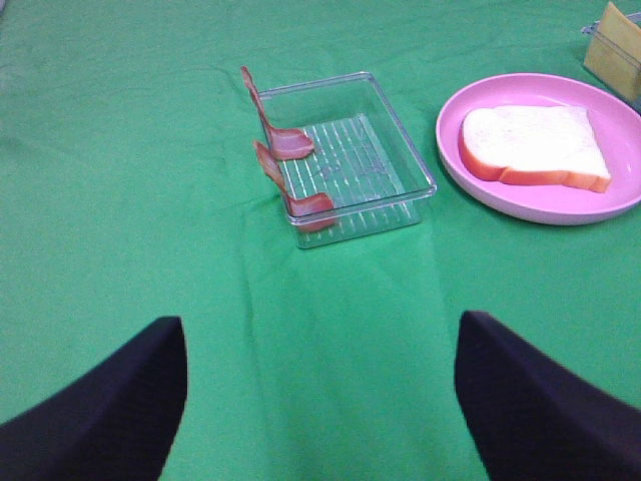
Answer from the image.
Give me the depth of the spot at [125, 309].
approximately 0.42m

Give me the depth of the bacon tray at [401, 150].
approximately 0.49m

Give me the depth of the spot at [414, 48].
approximately 0.66m

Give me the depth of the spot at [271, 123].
approximately 0.56m

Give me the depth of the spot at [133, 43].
approximately 0.70m

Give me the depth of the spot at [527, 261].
approximately 0.43m

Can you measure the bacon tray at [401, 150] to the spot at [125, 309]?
approximately 0.29m

